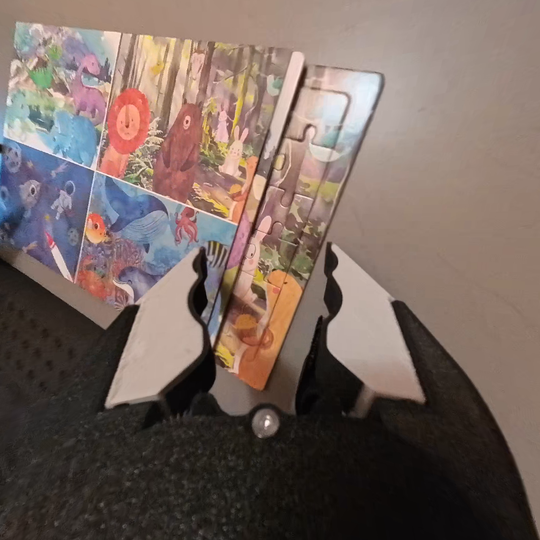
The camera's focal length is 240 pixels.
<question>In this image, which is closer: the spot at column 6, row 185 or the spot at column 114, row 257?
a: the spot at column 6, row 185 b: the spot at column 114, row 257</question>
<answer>b</answer>
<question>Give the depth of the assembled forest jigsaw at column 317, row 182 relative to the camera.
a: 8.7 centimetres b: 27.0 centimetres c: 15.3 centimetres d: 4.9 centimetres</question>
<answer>c</answer>
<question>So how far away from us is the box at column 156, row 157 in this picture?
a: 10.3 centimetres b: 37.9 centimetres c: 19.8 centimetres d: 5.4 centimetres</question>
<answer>c</answer>
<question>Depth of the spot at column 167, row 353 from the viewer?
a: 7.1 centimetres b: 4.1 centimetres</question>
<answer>a</answer>
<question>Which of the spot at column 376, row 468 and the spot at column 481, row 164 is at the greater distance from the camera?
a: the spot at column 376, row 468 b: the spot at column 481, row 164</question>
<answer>b</answer>
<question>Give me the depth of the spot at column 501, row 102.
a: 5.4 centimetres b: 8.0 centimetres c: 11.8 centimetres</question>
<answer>c</answer>
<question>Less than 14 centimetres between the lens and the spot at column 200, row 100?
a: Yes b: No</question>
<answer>b</answer>
